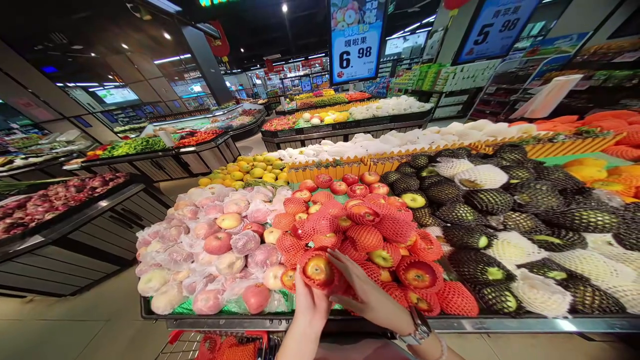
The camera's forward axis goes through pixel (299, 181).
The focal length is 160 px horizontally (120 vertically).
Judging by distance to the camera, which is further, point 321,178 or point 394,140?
point 394,140

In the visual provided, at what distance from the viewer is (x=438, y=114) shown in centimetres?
451.3

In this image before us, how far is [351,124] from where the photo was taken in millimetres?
2457

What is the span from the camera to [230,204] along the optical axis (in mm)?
649

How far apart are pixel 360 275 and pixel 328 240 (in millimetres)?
163

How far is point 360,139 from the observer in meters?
1.18

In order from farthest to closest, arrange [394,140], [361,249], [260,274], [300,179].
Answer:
[394,140], [300,179], [260,274], [361,249]

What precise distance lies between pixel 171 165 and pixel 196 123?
3299 mm

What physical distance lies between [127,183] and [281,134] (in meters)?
2.05

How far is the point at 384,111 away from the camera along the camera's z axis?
7.735 feet

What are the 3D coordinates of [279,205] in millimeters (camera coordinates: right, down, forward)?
(-80, 126, 635)

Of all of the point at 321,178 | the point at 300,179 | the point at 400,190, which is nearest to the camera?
the point at 400,190

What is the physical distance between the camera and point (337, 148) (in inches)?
38.96

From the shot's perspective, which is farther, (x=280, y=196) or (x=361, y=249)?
(x=280, y=196)

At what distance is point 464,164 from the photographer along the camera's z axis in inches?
20.83

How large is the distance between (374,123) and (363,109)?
13.09 inches

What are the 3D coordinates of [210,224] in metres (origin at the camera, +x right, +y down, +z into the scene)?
(-0.310, 0.196, 0.554)

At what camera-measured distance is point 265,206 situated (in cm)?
63.5

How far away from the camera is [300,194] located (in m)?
0.68

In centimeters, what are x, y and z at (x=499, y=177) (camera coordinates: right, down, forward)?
(55.7, -1.7, 43.6)

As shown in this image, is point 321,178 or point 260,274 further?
point 321,178

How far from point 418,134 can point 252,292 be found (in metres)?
1.33

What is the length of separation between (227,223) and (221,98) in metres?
0.57
